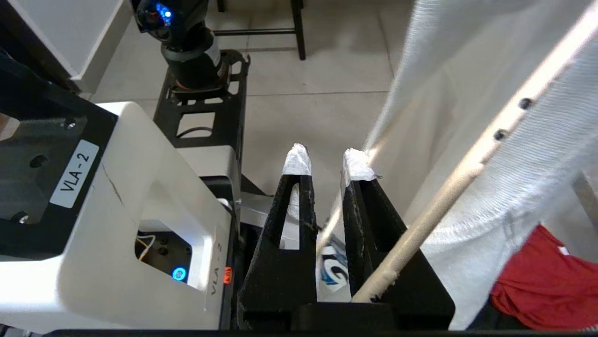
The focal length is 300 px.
Operator: please estimate depth for pixel (364,78)
A rough figure will do.
Robot: 1128 millimeters from the camera.
Operator: How far into the scene is pixel (194,184), counting from the camera? A rough figure will do.
Robot: 321 millimeters or so.
Operator: Which is farther out, pixel (90,196) or pixel (130,159)?
Robot: The more distant is pixel (130,159).
Operator: Give me the range from the camera to pixel (338,55). A rough figure will do.
Robot: I'd estimate 1198 millimeters.
Operator: How far does pixel (365,29) sit from pixel (130,159)? A rough figure will do.
Robot: roughly 1276 millimeters
Operator: Which has more distance from the camera: pixel (580,194) or pixel (365,29)?
Robot: It's pixel (365,29).
